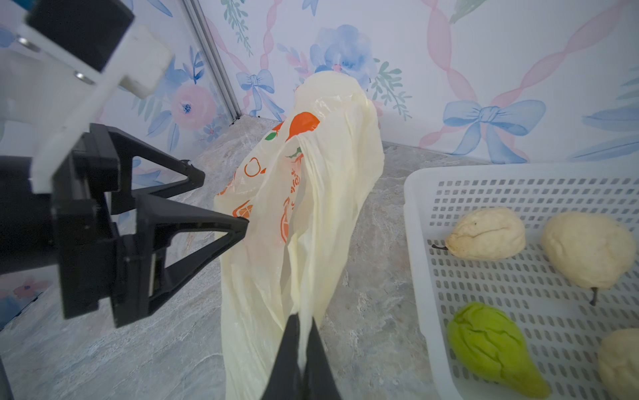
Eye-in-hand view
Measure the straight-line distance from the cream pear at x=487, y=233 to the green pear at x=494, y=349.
13.3 cm
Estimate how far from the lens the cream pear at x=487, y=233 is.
29.5 cm
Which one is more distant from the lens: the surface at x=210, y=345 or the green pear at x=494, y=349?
the surface at x=210, y=345
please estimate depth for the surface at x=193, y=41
61.1 cm
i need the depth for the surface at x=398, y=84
46.5 cm
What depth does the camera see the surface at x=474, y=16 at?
34.7 cm
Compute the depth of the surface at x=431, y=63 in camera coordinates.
41.4 cm
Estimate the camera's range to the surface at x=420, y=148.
51.7 cm
